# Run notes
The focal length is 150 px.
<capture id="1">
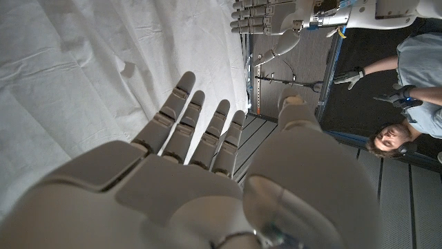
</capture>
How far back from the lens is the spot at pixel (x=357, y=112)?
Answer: 197 cm
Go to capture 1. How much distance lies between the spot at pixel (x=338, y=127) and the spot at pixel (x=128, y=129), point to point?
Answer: 259 cm
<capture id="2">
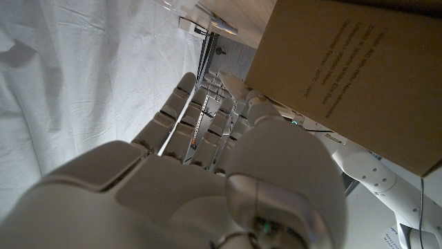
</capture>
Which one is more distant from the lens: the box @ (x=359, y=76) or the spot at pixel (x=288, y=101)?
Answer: the spot at pixel (x=288, y=101)
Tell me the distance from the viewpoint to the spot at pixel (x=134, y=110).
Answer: 76 cm
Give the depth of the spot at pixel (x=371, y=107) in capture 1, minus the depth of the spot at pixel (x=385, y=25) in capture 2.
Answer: 175 cm
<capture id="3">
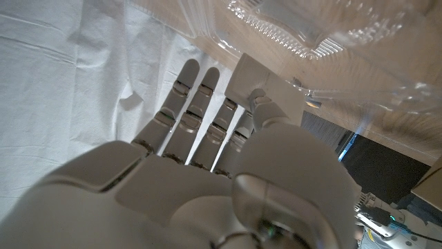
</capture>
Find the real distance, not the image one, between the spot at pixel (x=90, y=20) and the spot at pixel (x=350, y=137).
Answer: 205 cm
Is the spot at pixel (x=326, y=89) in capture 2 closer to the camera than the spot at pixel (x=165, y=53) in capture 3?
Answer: yes
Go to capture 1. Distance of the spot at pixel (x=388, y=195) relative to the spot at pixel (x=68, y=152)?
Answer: 242 cm
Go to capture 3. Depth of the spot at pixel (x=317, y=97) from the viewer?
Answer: 39 cm
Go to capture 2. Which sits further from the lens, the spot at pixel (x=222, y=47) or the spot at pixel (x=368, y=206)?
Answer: the spot at pixel (x=222, y=47)
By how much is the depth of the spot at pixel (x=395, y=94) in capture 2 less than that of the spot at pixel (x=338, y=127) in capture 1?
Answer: 208 cm
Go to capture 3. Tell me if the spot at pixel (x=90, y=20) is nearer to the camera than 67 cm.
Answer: yes
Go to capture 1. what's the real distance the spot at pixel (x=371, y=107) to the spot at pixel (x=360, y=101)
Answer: 13 cm
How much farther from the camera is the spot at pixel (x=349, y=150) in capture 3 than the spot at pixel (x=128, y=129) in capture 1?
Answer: 84 cm
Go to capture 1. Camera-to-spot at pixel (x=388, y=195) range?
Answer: 147 cm
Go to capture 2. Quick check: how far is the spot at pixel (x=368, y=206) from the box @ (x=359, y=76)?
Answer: 206 cm
